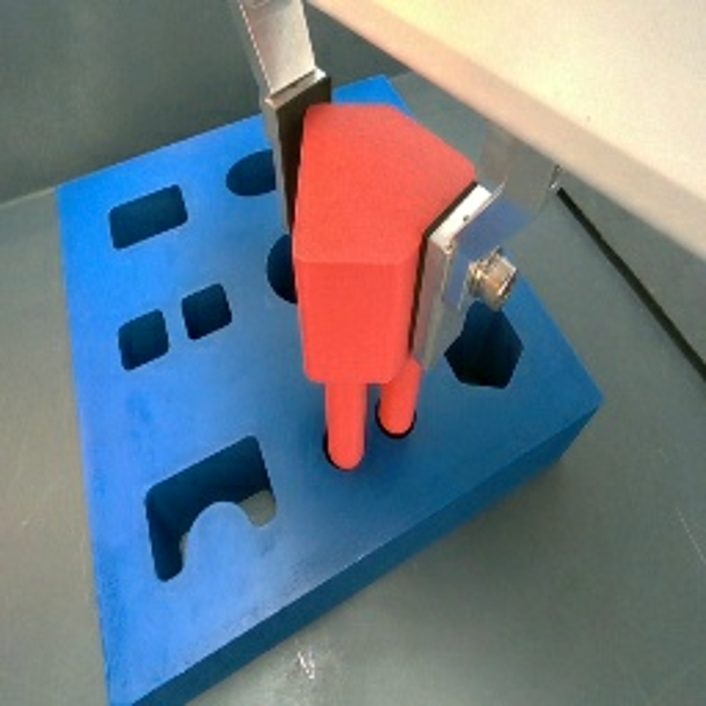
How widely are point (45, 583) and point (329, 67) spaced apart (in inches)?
13.73

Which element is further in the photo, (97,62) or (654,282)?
(97,62)

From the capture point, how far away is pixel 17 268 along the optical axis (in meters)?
0.30

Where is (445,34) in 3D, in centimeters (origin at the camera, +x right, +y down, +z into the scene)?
(1.8, -4.2, 7.5)

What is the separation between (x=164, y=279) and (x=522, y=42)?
208 mm

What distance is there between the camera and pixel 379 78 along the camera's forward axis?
31.8cm

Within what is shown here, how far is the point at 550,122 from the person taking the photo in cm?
6.7

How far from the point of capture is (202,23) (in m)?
0.33

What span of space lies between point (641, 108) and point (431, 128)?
1.117 ft

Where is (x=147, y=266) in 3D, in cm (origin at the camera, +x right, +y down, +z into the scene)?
(-10.9, -3.6, 23.7)

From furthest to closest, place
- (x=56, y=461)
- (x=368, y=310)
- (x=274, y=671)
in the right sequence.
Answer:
(x=56, y=461) → (x=274, y=671) → (x=368, y=310)

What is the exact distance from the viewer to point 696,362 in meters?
0.27

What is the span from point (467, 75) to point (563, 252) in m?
0.28

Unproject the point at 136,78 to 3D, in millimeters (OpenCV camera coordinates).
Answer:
(-160, -158, 327)

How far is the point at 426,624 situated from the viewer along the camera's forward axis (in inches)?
8.19

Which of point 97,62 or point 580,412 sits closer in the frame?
point 580,412

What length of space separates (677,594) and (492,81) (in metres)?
0.24

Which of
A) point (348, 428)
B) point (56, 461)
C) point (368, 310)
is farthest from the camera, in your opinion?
point (56, 461)

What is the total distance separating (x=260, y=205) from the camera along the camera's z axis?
258 mm

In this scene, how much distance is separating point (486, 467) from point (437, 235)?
109mm

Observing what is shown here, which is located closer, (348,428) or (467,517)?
(348,428)

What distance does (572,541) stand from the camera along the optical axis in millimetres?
225

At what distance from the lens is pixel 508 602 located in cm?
21.3
